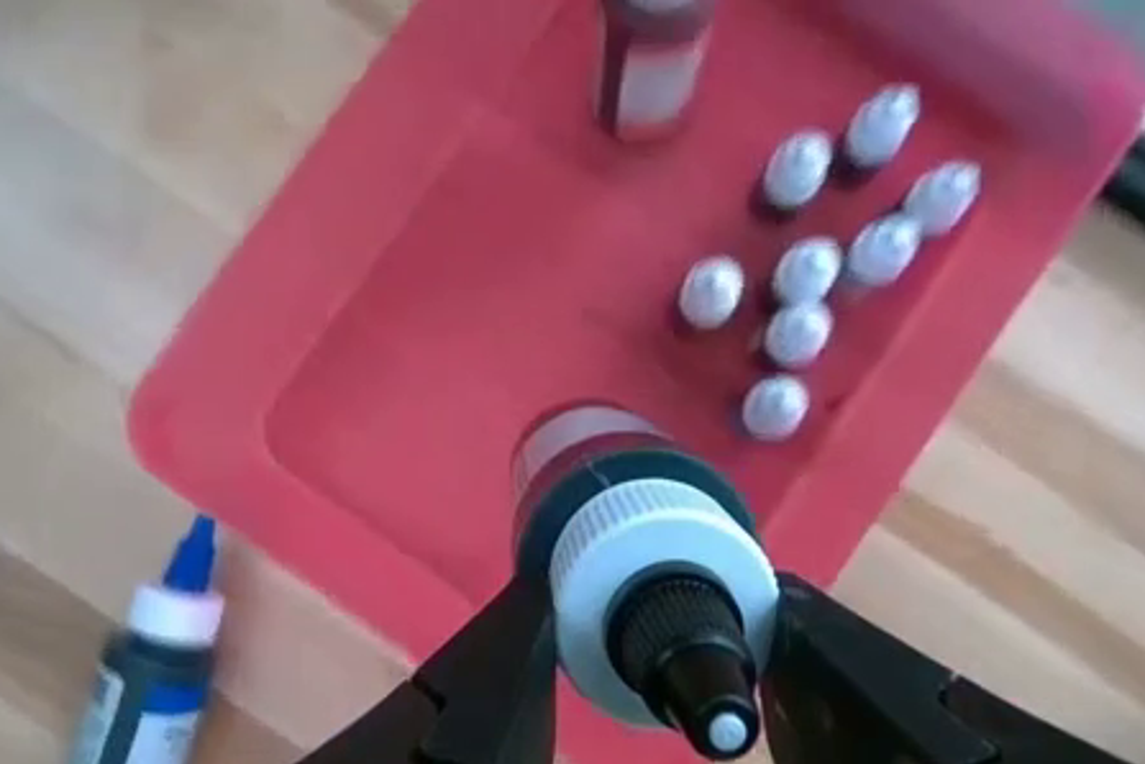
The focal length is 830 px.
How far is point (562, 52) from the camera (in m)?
0.296
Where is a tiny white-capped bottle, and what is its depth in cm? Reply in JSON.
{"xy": [943, 193], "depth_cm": 25.2}
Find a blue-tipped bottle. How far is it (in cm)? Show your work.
Location: (152, 683)
Edges: (110, 640), (210, 670)
Apparent size = √((210 − 110)² + (670 − 640)²) = 104 px
True size ≈ 3.2 cm
Distance from the camera = focal length × true size / apparent size = 830 × 3.2 / 104 = 25.5 cm
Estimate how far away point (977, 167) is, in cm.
29.6
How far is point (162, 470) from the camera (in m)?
0.269
